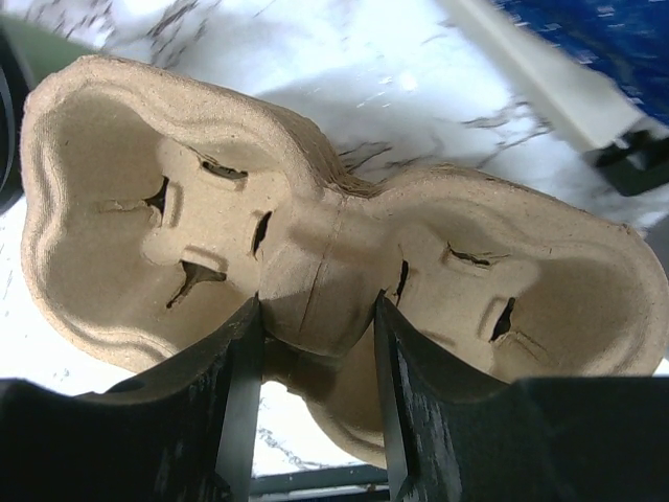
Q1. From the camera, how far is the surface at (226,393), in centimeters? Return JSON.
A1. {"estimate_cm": 9}

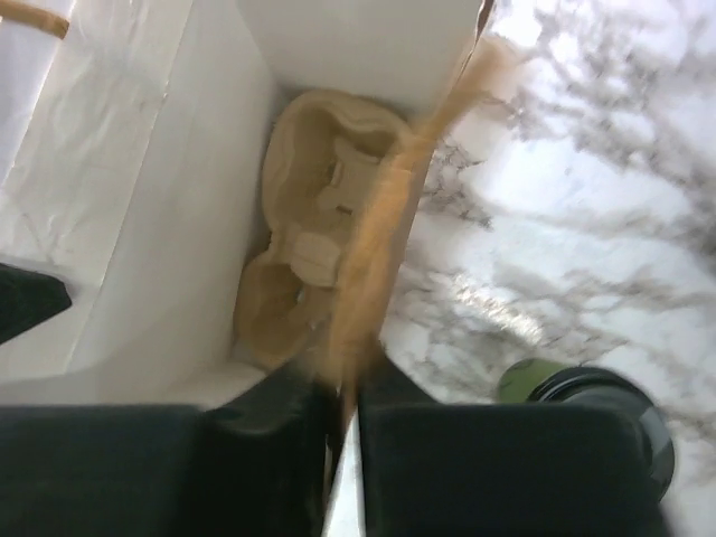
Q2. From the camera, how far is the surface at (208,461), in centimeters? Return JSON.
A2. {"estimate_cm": 4}

